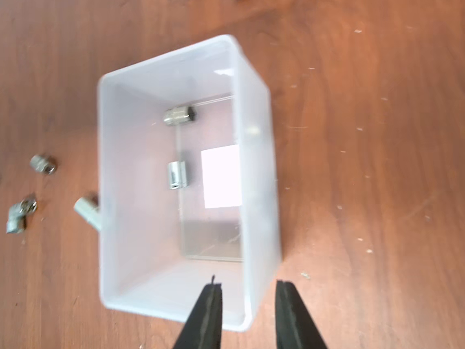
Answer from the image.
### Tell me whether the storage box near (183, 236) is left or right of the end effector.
Left.

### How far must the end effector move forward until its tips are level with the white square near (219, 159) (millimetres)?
135 millimetres.

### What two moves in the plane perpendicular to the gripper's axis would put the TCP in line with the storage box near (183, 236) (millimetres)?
60 millimetres to the left, 84 millimetres down.

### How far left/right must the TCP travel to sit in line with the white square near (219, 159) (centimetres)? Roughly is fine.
3 centimetres to the left.

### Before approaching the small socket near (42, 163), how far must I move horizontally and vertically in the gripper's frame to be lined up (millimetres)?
249 millimetres to the left, 75 millimetres down.

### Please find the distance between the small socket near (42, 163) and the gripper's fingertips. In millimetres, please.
339 millimetres.

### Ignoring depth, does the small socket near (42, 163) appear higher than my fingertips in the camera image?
Yes.

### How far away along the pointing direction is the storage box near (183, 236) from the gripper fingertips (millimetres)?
116 millimetres.

